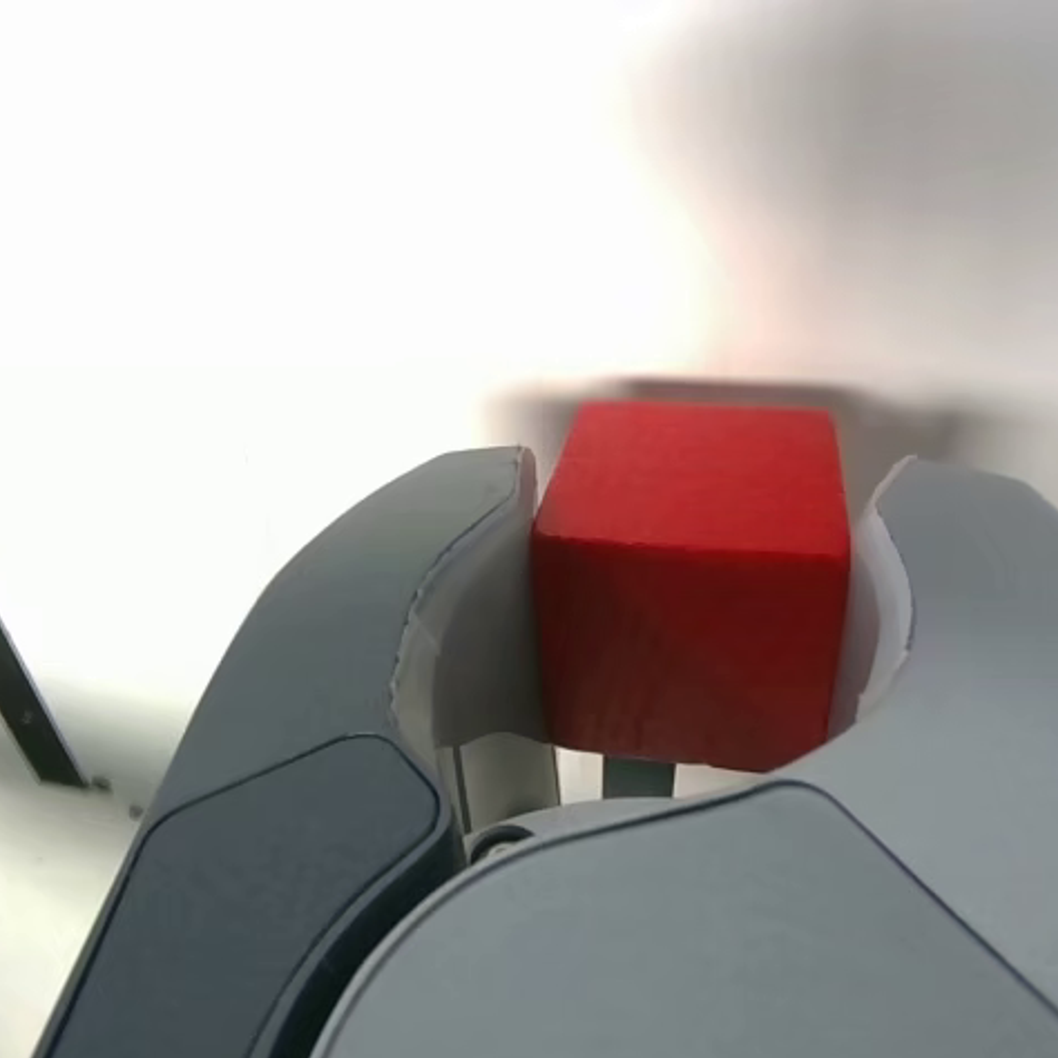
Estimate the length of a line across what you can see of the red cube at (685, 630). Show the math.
Physical span ≈ 5.3 cm
Edges: (677, 763), (700, 402)
Span in the image = √((700 - 677)² + (763 - 402)²) = 362 px
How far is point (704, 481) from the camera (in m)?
0.116
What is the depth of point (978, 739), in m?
0.065
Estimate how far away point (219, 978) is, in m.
0.059
